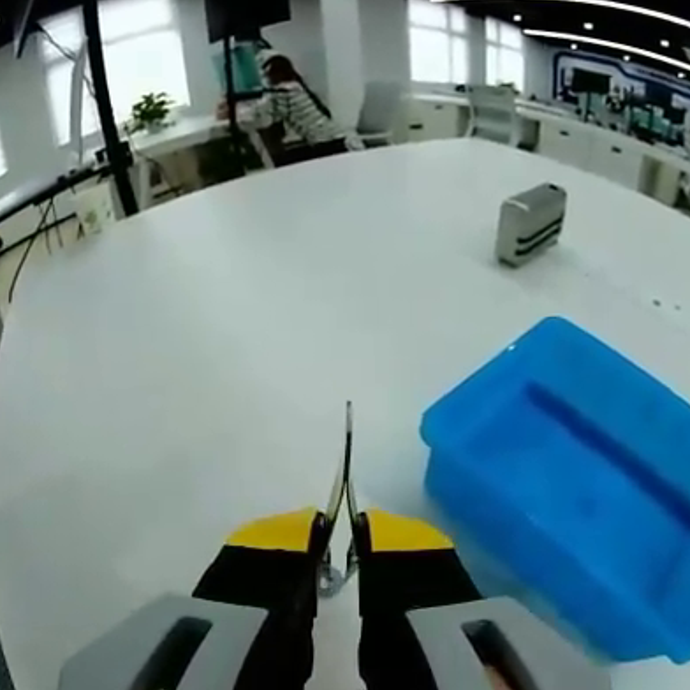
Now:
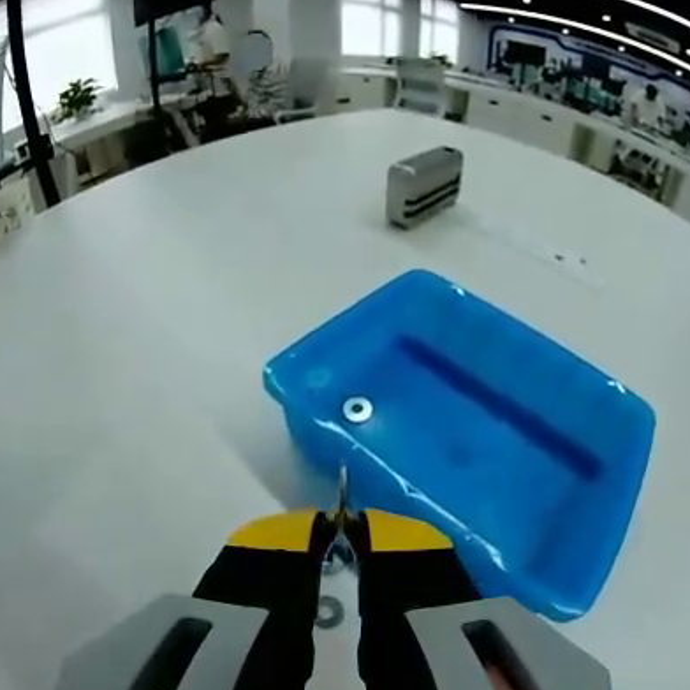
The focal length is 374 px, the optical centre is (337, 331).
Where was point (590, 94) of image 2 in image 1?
[654, 123]
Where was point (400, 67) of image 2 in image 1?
[471, 95]
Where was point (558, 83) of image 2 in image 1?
[622, 112]
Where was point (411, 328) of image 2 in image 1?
[540, 375]
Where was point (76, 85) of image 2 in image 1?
[149, 98]
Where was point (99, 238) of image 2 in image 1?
[188, 252]
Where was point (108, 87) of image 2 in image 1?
[180, 102]
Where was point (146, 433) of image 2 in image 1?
[258, 473]
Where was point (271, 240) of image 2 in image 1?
[380, 270]
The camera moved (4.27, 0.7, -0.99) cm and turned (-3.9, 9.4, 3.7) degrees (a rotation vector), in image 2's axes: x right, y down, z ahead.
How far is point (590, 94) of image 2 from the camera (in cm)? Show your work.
In image 1: (654, 123)
Lens distortion: too large to triangulate
Depth ≈ 322.5 cm
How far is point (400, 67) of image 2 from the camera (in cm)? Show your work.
In image 1: (471, 95)
Lens distortion: too large to triangulate
Depth ≈ 229.0 cm
